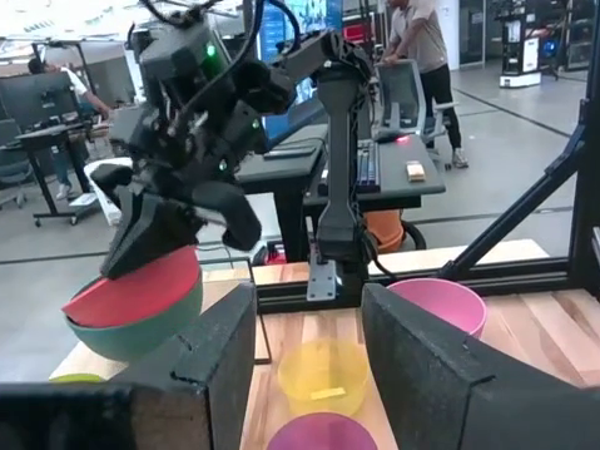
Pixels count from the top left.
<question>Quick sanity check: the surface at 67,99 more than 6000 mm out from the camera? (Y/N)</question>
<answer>N.</answer>
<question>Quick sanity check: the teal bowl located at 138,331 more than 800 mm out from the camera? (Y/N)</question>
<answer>N.</answer>
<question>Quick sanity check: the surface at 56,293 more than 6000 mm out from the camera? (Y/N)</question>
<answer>N.</answer>
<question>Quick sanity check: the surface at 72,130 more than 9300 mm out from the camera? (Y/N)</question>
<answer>N.</answer>
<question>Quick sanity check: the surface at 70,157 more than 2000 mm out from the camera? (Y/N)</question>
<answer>Y.</answer>
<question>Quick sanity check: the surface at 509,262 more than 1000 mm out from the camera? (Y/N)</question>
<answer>N.</answer>
